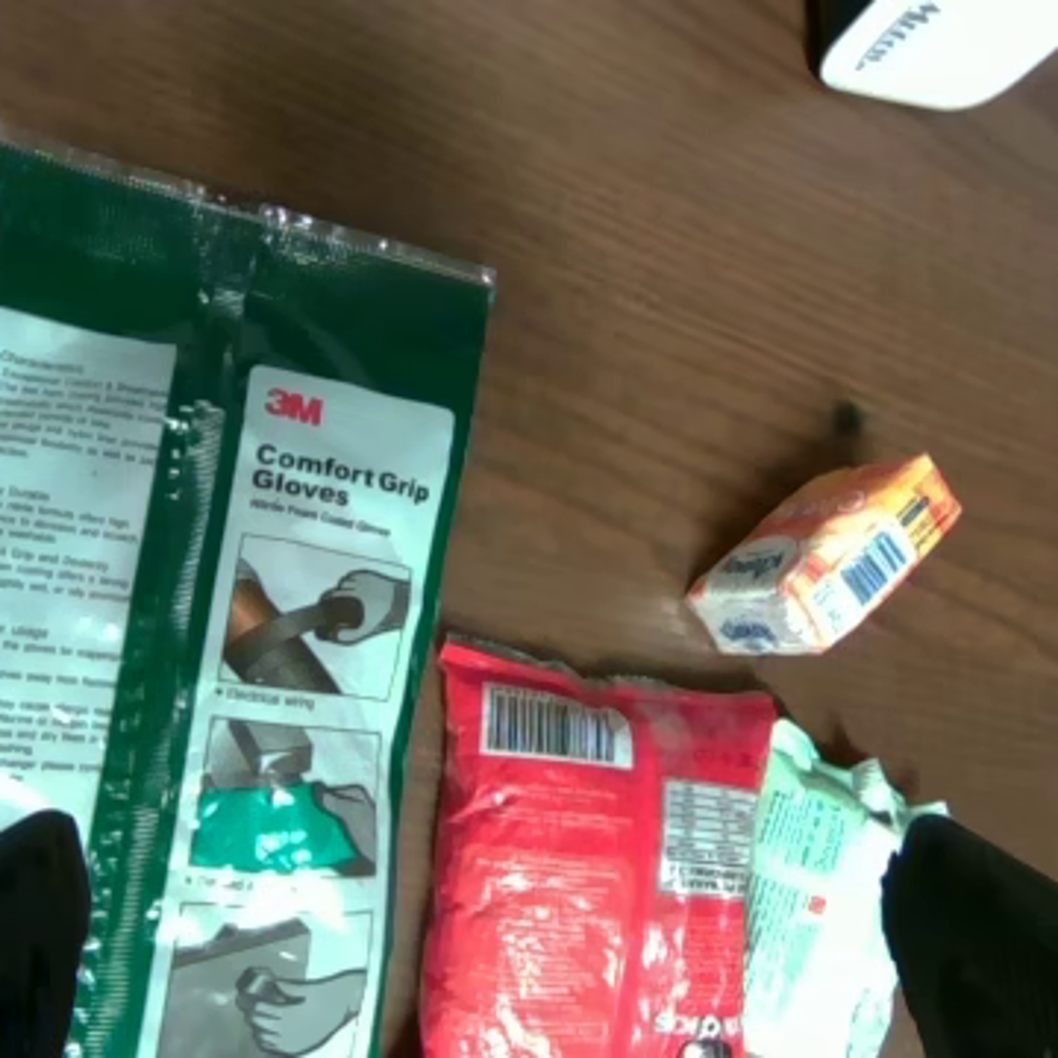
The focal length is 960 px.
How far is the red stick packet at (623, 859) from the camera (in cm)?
28.0
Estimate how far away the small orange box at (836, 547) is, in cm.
29.6
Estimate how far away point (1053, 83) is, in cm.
41.1
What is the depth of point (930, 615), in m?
0.359
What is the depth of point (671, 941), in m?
0.267
